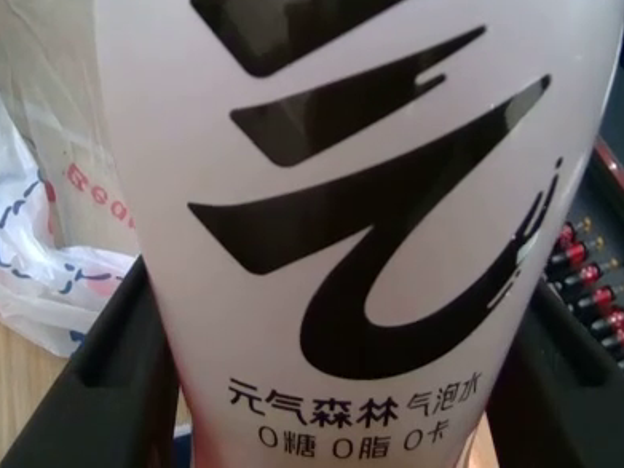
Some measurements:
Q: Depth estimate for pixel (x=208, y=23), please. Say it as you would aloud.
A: two inches
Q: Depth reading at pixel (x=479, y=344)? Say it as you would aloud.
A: three inches
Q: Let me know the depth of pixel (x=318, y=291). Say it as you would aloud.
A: three inches
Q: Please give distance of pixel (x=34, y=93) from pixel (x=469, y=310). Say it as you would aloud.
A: eleven inches
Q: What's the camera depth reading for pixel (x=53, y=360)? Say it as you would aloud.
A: eight inches
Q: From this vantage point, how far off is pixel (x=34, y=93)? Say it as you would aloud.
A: eleven inches
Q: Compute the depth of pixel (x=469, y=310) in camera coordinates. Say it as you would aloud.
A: three inches
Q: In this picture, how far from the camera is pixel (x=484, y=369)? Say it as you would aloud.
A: three inches
